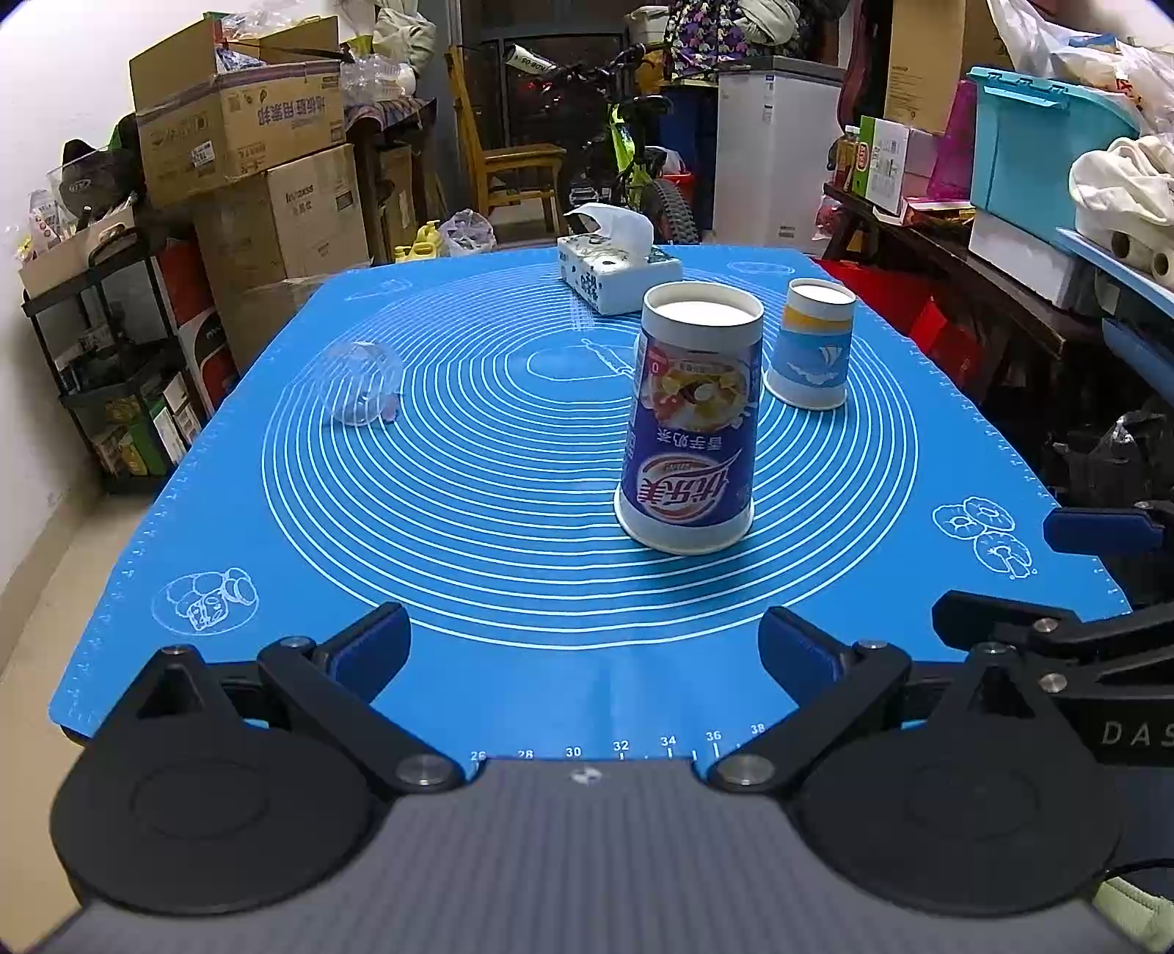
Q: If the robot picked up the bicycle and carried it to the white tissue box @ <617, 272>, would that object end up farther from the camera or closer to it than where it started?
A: closer
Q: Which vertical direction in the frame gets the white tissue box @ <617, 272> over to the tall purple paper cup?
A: down
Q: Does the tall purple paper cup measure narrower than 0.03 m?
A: no
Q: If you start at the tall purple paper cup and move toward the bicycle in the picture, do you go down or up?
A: up
